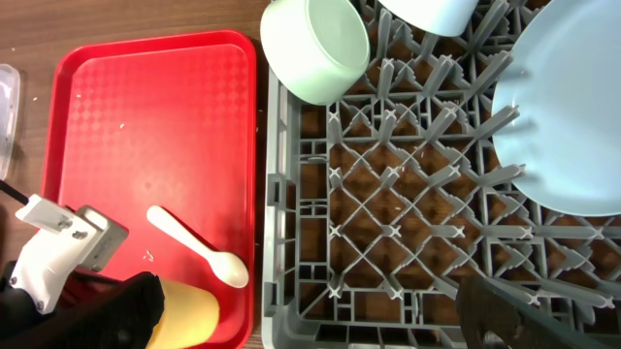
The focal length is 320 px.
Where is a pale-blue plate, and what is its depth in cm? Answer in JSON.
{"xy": [572, 115], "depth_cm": 27.6}
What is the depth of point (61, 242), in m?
0.233
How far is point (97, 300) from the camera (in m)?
0.072
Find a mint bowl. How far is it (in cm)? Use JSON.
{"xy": [315, 48], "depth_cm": 27.6}
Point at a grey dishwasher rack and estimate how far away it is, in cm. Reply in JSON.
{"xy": [389, 223], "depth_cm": 35.7}
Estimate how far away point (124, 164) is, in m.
0.422
